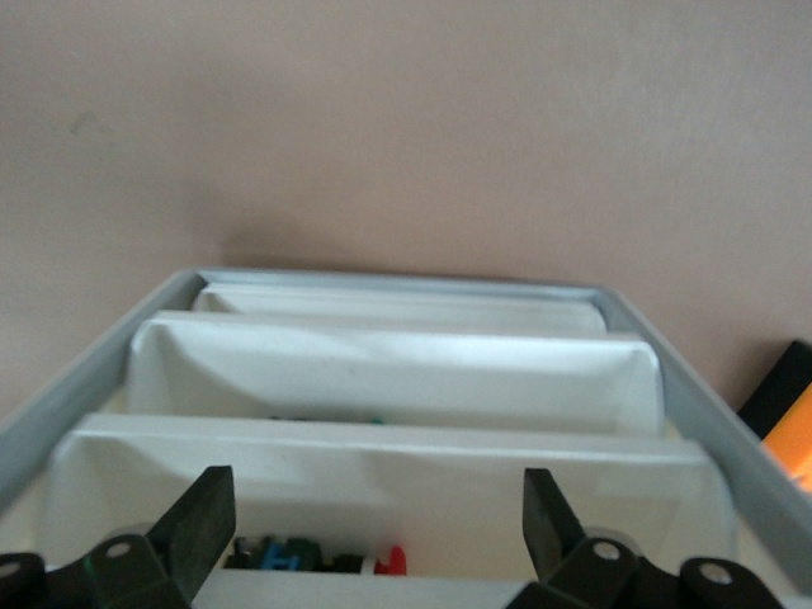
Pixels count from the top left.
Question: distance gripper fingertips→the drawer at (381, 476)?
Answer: around 3.1 centimetres

